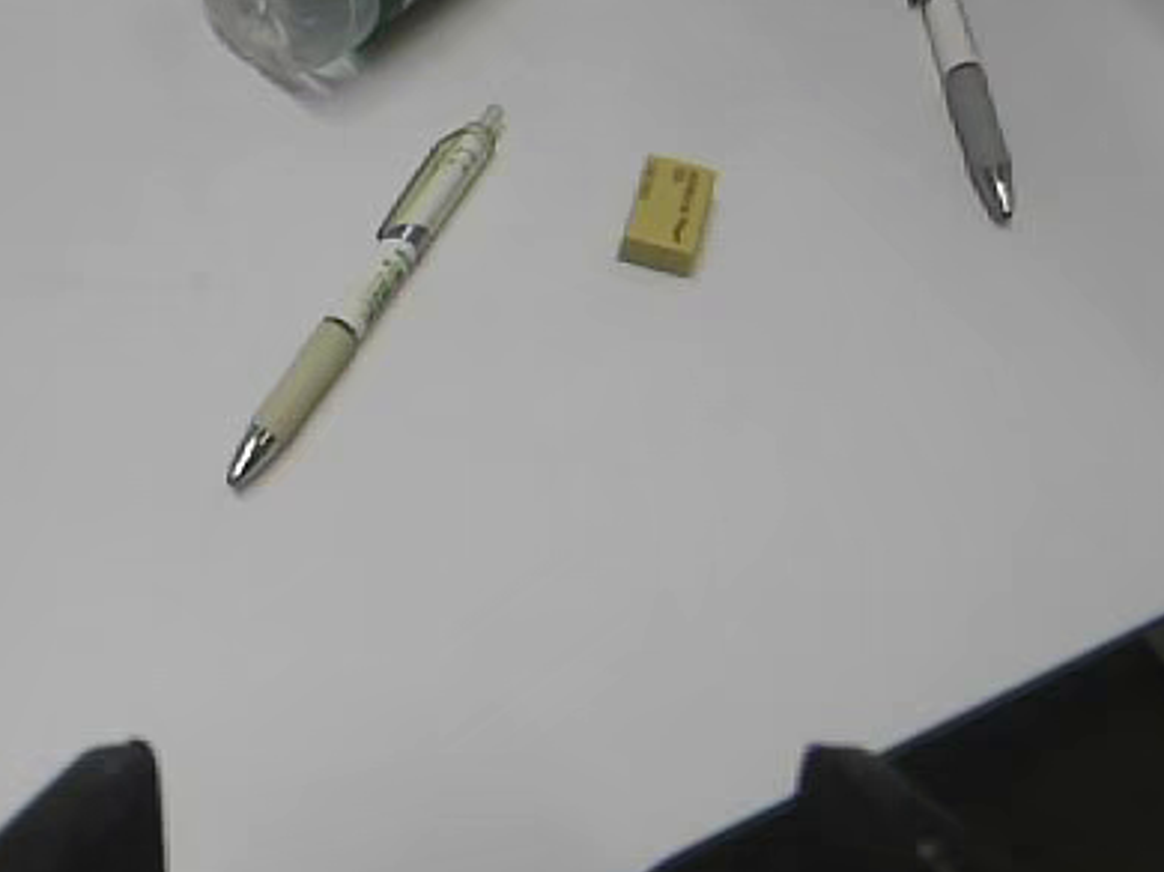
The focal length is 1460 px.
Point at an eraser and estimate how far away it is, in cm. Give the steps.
Position in the image: (673, 189)
Opposite edges: (634, 206), (703, 224)
Size in the image = √((703 − 634)² + (224 − 206)²) = 71 px
Real size ≈ 2.0 cm
Distance from the camera = focal length × real size / size in the image = 1460 × 2.0 / 71 = 41.1 cm
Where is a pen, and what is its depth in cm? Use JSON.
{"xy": [461, 153], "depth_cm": 42.7}
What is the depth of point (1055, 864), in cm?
104.0
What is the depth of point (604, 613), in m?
0.367
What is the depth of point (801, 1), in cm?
47.3
